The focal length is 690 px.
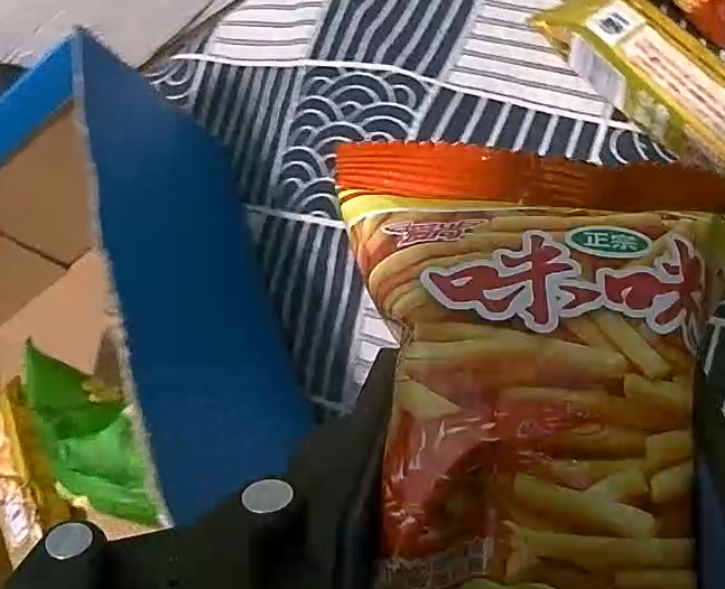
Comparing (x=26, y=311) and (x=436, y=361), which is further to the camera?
(x=26, y=311)

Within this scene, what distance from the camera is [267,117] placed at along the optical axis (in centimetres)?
30.8

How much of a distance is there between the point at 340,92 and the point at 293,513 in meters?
0.227

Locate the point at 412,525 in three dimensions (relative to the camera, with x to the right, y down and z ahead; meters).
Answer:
(0.005, 0.030, 0.085)

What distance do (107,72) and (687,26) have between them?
218 mm

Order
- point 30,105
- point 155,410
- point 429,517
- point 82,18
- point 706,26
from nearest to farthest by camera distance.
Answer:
1. point 429,517
2. point 155,410
3. point 706,26
4. point 30,105
5. point 82,18

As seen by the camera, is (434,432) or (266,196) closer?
(434,432)

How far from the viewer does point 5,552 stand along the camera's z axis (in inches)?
12.07

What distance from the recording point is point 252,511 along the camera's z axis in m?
0.083

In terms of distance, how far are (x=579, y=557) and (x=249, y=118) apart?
0.897 ft

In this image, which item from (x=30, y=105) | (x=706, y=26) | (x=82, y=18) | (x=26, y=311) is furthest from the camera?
(x=82, y=18)

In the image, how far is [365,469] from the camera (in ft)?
0.294

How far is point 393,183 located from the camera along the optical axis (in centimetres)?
11.3

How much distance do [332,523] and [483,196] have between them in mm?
57

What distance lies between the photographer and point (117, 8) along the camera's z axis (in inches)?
30.11

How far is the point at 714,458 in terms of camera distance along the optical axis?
0.267 feet

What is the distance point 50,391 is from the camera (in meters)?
0.263

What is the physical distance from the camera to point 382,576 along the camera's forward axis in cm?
8.4

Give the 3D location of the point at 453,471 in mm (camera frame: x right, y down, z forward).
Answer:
(11, 23, 87)

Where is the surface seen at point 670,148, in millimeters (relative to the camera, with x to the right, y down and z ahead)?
(107, -50, 220)

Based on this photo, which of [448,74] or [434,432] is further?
[448,74]

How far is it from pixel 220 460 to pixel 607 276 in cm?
12.6
